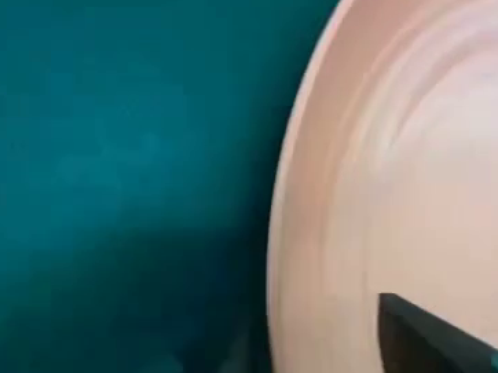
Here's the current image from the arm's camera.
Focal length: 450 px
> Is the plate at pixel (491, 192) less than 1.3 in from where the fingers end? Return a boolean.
false
